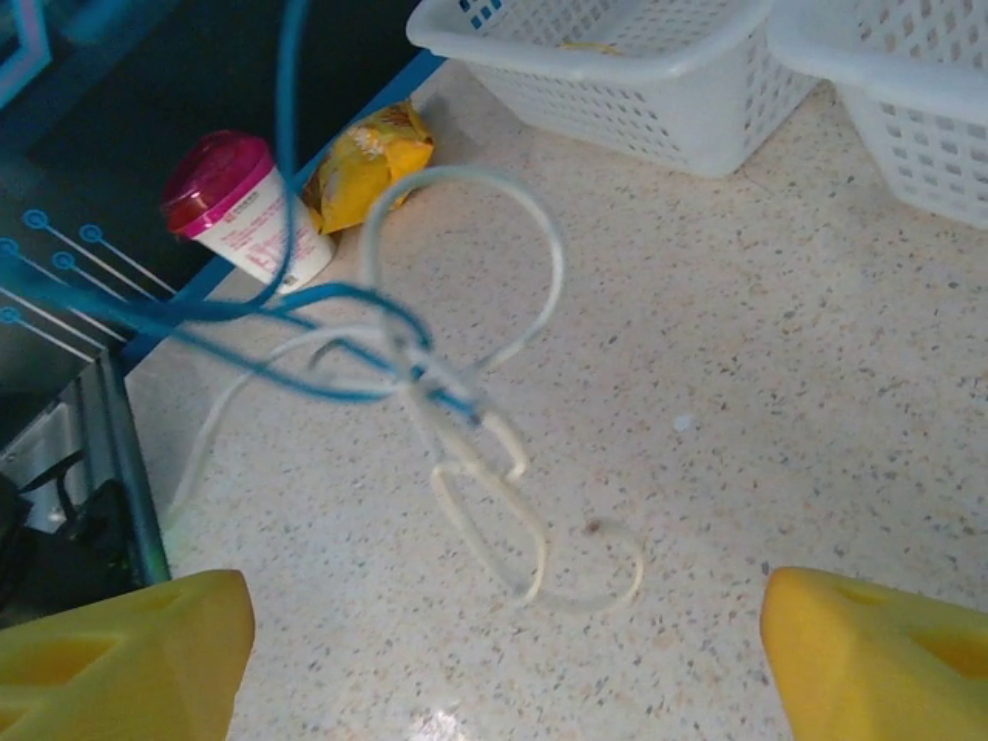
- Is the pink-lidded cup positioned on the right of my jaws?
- no
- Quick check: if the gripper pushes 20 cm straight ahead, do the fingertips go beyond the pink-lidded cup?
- no
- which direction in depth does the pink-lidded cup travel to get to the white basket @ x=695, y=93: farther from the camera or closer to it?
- closer
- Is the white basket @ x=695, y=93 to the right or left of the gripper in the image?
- right
